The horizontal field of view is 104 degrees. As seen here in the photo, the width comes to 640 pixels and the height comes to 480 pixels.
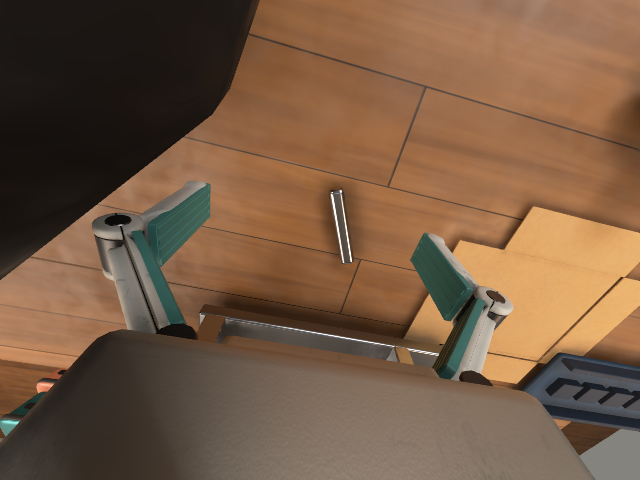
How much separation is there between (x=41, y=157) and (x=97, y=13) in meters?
0.025

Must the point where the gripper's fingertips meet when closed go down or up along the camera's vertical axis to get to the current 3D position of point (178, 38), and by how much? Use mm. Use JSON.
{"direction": "up", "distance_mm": 24}

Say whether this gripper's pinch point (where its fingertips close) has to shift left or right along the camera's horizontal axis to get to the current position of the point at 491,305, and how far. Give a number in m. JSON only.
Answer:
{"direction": "right", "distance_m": 0.081}

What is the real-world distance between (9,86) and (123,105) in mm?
14

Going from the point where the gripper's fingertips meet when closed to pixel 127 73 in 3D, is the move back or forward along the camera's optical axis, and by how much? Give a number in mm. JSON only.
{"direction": "back", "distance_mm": 133}

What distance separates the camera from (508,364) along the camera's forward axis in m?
0.419

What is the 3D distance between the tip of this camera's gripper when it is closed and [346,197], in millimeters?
128

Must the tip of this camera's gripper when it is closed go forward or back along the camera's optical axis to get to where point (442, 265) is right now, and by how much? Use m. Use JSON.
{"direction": "back", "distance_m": 0.026}

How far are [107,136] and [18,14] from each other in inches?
0.86

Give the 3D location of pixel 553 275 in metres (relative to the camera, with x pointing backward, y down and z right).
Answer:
(-0.336, 0.048, 0.313)

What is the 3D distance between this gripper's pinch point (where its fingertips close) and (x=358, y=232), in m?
0.148

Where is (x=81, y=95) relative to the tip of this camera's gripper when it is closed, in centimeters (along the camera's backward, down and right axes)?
(13.7, -1.0, -3.3)

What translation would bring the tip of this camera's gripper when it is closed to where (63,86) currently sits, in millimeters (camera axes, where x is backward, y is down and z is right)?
(139, -10, -33)

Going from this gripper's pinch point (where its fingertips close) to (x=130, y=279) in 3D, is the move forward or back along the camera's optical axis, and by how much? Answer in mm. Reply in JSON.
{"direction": "back", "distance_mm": 85}

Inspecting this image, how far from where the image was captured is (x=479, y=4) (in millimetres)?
210

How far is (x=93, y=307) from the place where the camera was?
37.2cm

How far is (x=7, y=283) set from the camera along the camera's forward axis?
35.1cm

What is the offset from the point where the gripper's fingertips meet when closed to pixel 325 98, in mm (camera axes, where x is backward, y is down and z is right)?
(-71, -126, 6)

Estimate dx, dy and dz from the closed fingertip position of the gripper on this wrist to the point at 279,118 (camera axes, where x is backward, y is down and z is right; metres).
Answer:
(-0.079, -0.111, -0.040)

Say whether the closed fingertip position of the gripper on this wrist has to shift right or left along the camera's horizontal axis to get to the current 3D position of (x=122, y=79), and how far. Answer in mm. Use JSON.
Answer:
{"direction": "left", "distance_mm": 30}
